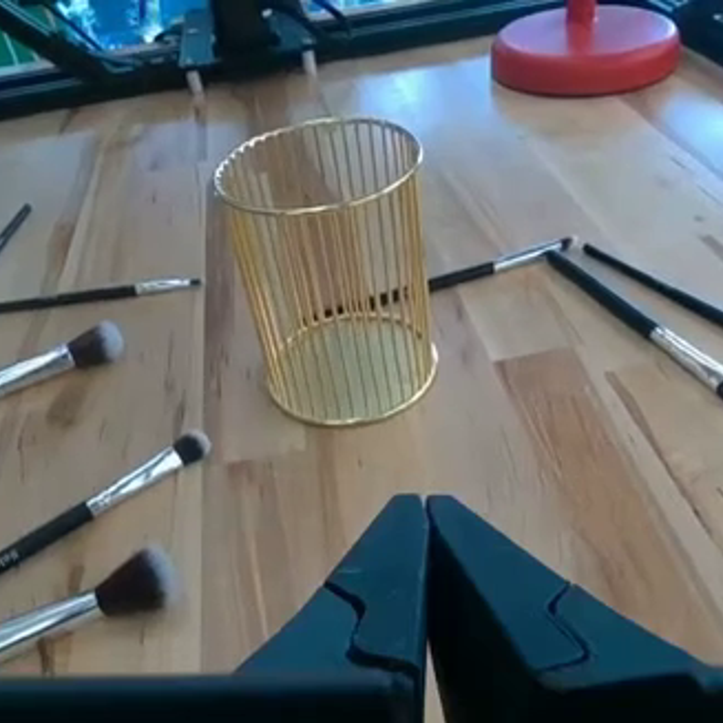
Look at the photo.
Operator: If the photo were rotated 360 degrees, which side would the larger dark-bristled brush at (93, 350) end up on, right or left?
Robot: Left
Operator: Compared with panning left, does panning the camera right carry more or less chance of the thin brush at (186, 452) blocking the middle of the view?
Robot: Less
